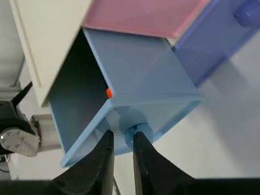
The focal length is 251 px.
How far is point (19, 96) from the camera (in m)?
0.434
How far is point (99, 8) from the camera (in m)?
0.130
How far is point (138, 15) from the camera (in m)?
0.146
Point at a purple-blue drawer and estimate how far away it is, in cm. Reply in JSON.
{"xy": [219, 33], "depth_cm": 19.4}
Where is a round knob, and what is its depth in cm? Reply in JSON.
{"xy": [248, 12], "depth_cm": 17.8}
